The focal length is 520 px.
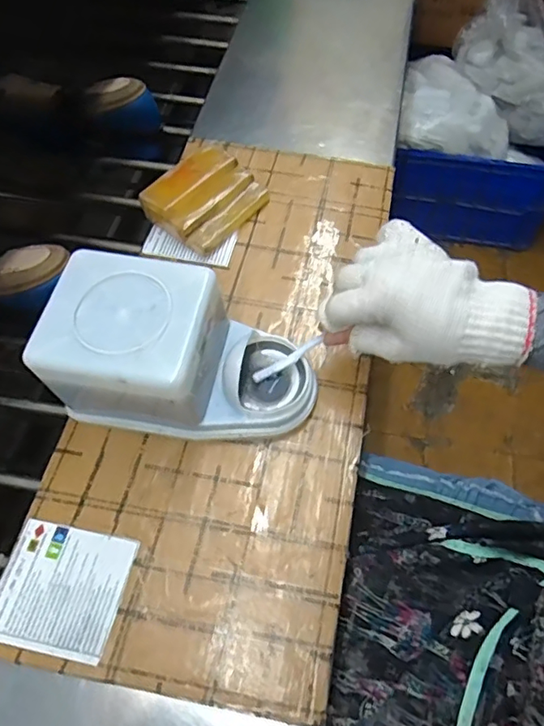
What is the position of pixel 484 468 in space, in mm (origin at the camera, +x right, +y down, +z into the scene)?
(476, 234, 1158)

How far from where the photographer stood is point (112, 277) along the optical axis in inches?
14.75

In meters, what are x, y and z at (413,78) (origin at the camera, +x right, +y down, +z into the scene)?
(0.339, -0.682, 1.178)

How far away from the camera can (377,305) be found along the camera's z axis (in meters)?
0.345

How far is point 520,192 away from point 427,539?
115.7 centimetres

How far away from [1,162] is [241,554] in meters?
0.582

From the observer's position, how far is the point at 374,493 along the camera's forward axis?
49.8 cm

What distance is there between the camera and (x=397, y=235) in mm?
373

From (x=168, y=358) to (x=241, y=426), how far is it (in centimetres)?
8.8

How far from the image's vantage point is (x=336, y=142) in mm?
588

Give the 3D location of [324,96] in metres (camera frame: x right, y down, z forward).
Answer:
(0.067, -0.339, 0.634)

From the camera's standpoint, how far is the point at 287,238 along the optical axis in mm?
516

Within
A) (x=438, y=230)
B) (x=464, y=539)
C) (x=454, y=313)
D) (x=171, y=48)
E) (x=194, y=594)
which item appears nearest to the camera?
(x=454, y=313)

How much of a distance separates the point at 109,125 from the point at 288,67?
0.242 metres

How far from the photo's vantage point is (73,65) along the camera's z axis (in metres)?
0.805

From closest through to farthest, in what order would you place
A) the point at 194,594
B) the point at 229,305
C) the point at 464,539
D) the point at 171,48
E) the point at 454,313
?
the point at 454,313, the point at 194,594, the point at 464,539, the point at 229,305, the point at 171,48

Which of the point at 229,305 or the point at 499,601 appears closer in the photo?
the point at 499,601

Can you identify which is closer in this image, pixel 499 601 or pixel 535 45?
pixel 499 601

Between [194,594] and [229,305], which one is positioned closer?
[194,594]

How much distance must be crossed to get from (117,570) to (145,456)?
0.081 meters

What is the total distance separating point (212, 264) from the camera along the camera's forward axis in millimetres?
501

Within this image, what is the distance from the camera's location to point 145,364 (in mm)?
344

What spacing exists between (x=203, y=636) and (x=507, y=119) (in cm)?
134.9
